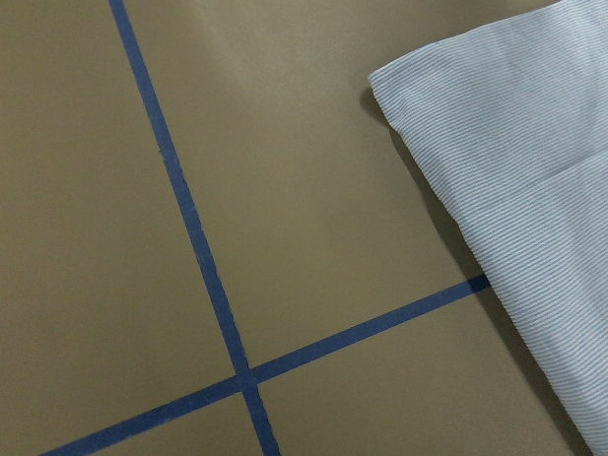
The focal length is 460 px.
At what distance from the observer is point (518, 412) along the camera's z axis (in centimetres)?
30.4

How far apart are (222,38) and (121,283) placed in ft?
0.64

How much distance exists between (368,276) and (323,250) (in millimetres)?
35

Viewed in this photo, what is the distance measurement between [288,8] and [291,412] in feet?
0.99

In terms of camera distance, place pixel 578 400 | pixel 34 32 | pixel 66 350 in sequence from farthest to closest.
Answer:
1. pixel 34 32
2. pixel 578 400
3. pixel 66 350

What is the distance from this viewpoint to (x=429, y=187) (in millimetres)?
341

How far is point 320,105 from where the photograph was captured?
34.4 cm

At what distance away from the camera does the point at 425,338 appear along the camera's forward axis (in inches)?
12.07

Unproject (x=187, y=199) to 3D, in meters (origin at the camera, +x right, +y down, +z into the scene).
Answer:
(-0.078, -0.019, 0.306)

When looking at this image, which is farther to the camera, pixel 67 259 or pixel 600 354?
pixel 600 354

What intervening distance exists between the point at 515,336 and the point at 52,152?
33.7 centimetres

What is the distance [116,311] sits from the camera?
0.28 meters

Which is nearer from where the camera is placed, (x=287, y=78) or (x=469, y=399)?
(x=469, y=399)

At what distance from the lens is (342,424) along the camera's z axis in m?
0.28

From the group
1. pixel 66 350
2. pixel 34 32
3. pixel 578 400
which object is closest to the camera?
pixel 66 350

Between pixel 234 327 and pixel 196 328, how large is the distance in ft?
0.07

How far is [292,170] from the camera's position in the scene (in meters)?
0.33

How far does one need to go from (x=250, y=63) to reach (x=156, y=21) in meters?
0.08

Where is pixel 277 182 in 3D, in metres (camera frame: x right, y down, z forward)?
(-0.019, -0.032, 0.320)

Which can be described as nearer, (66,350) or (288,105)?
(66,350)

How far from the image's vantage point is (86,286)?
27.9cm

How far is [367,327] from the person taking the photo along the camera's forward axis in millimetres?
302

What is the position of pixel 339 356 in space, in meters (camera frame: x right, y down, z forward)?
(0.023, 0.082, 0.293)
